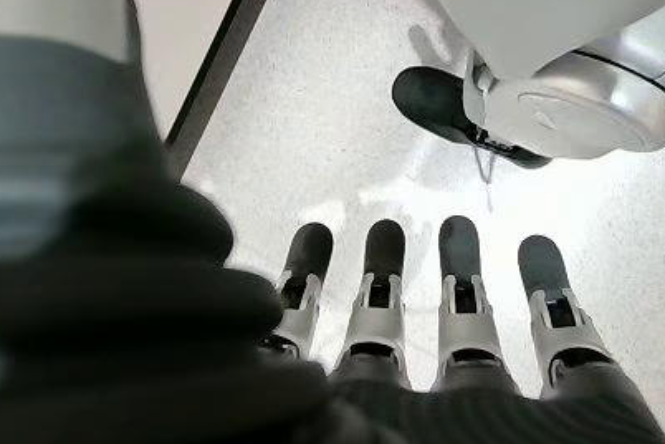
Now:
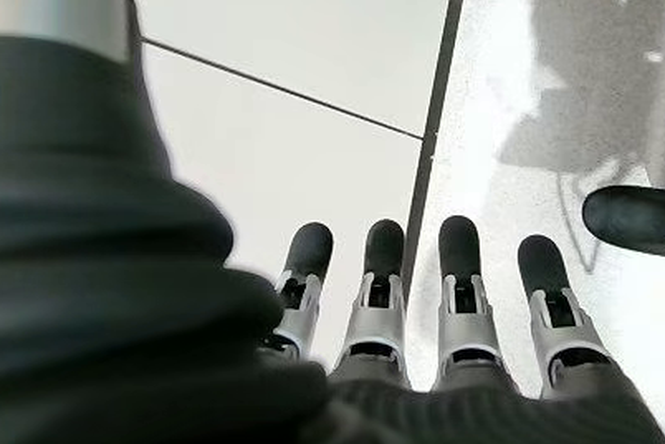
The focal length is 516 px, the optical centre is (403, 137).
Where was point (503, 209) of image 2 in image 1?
[324, 63]
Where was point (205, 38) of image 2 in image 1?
out of view
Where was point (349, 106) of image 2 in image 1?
out of view
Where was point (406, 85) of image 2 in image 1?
out of view
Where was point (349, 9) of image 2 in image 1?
out of view
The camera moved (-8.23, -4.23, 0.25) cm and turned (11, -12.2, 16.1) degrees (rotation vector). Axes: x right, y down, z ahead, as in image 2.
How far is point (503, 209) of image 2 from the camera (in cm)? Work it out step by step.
In image 1: (324, 63)
Lens distortion: small
Corrected for the turn = (324, 63) rotated by (-11, 12.2, -16.1) degrees = (430, 171)
Parallax in x = 430 - 503 = -73 px
Pixels from centre = 430 - 403 = 27 px
Depth = (focal length × move right - pixels from centre × move ahead) / parallax = (516 × (-8.23) - 27 × 0.25) / (-73) = (-4246.68 - 6.75) / (-73) = -4253.43 / (-73) = 58.3 cm
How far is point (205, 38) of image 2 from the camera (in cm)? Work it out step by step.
In image 1: out of view, so can't triangulate
Depth ≈ 29.2 cm
